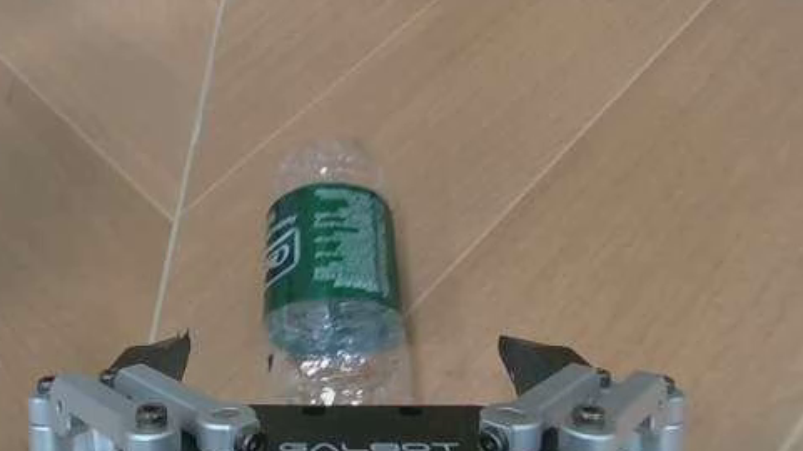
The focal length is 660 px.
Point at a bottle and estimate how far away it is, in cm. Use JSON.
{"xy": [331, 289], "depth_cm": 26.2}
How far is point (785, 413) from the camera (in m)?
0.245
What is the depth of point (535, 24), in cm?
40.1
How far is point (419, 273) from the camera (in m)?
0.320
